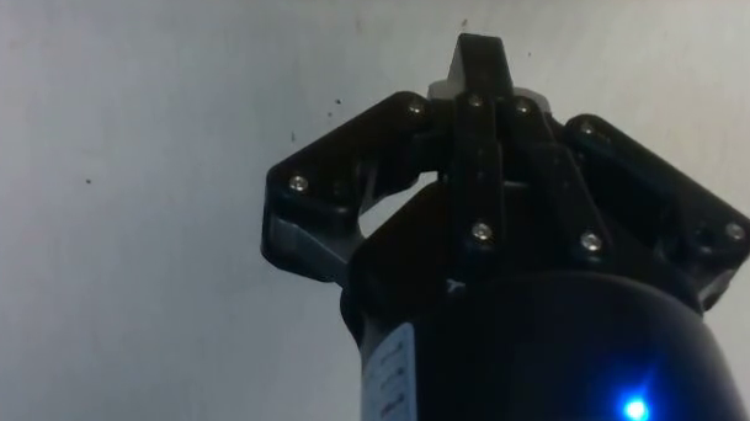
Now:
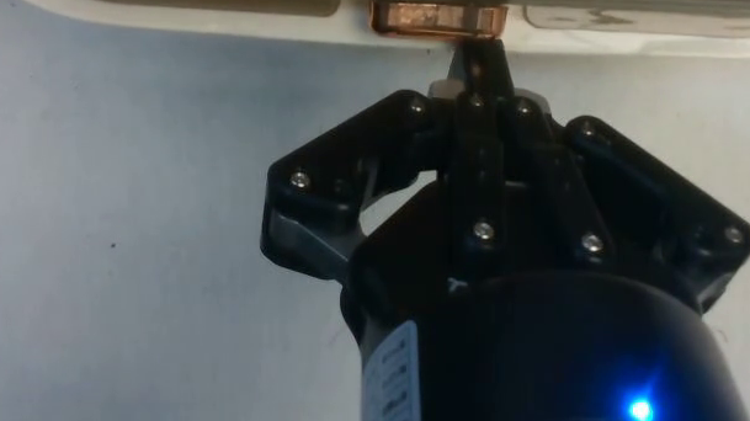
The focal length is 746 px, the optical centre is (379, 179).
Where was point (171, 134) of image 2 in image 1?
[143, 67]
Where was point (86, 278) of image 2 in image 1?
[63, 219]
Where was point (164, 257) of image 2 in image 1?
[141, 196]
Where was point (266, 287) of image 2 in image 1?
[247, 225]
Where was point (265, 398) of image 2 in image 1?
[250, 339]
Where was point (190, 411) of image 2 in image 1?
[174, 354]
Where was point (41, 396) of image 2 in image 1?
[22, 342]
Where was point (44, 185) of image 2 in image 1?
[16, 123]
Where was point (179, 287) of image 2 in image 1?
[158, 227]
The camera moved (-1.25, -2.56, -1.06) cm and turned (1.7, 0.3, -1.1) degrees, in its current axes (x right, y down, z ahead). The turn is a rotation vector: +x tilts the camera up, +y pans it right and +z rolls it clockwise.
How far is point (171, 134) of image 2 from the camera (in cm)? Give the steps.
In image 1: (143, 67)
Lens distortion: small
Without the rotation = (143, 67) rotated by (-1.7, -0.3, 1.1) degrees = (142, 85)
Shift in y = 85 - 134 = -49 px
Pixels from centre = 85 - 179 = -94 px
Depth = (focal length * move down - pixels from centre * move ahead) / shift = (746 * (-2.56) - (-94) * (-1.06)) / (-49) = (-1909.76 - 99.64) / (-49) = -2009.4 / (-49) = 41.0 cm
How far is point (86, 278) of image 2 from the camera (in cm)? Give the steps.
In image 1: (63, 219)
Lens distortion: small
Without the rotation = (63, 219) rotated by (-1.7, -0.3, 1.1) degrees = (57, 235)
Shift in y = 235 - 278 = -43 px
Pixels from centre = 235 - 179 = 56 px
Depth = (focal length * move down - pixels from centre * move ahead) / shift = (746 * (-2.56) - 56 * (-1.06)) / (-43) = (-1909.76 - (-59.36)) / (-43) = -1850.4 / (-43) = 43.0 cm
